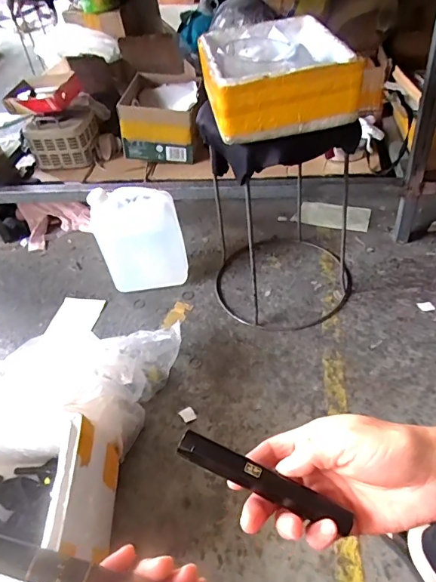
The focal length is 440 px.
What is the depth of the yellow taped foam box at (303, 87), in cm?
77.2
